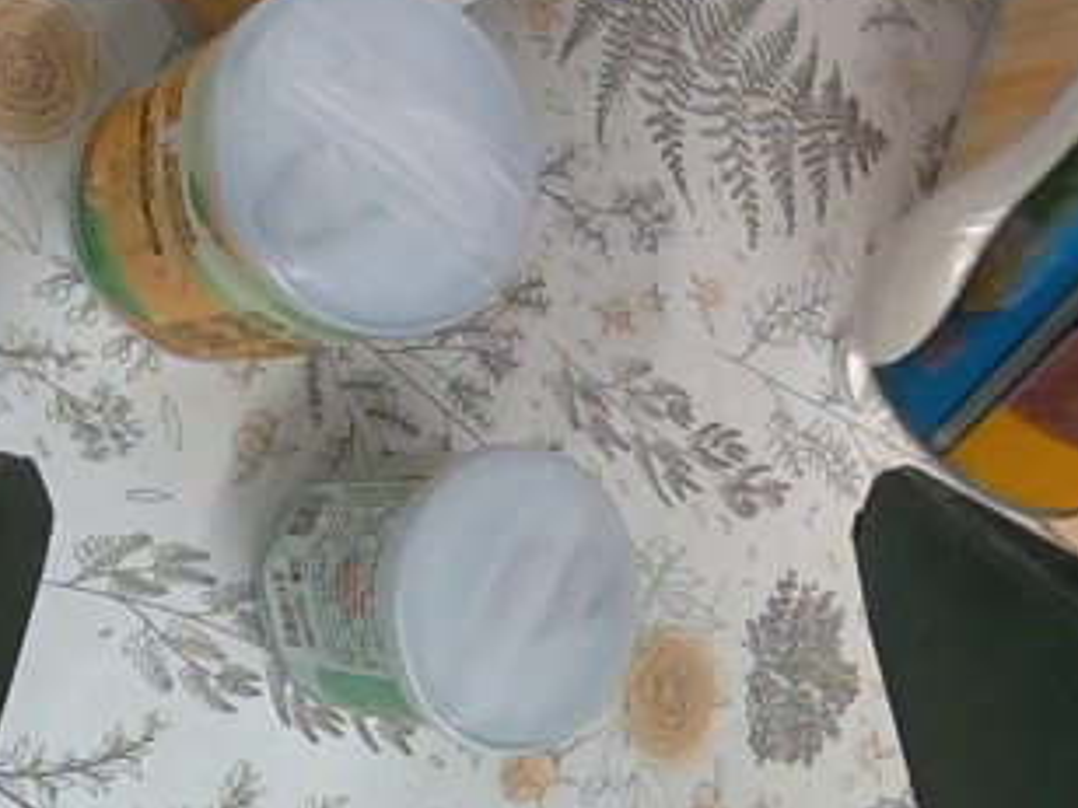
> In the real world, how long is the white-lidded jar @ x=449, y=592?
About 9.1 centimeters
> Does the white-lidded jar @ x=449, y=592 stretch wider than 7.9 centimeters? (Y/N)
N
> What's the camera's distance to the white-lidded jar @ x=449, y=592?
About 29.2 centimeters
